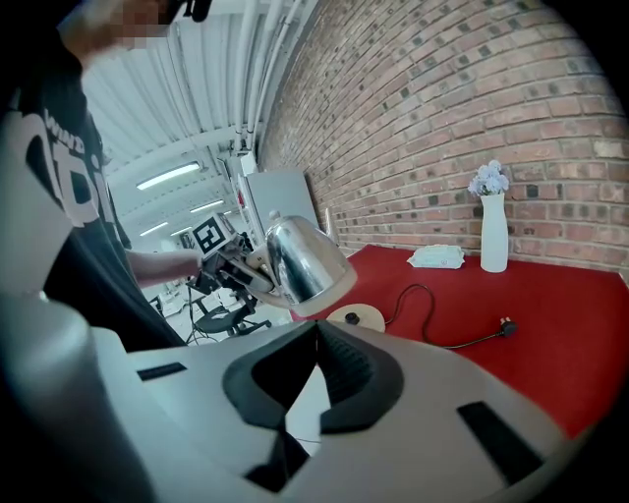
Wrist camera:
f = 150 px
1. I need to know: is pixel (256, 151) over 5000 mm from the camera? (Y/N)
N
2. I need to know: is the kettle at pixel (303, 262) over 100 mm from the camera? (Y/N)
Y
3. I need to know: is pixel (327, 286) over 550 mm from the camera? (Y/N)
N
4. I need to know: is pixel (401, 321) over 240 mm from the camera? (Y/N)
Y
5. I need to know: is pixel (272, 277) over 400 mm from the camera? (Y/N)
N
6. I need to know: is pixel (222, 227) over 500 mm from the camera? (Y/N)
N
